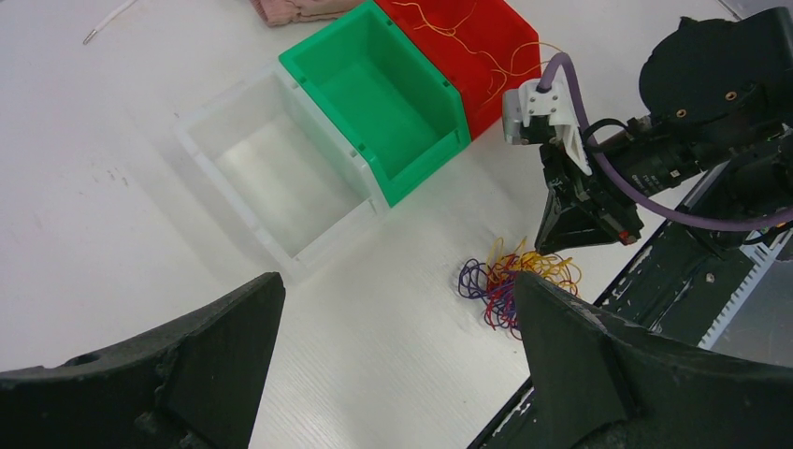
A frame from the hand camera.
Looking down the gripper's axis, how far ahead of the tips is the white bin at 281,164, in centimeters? About 25.7 centimeters
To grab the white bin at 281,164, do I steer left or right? Left
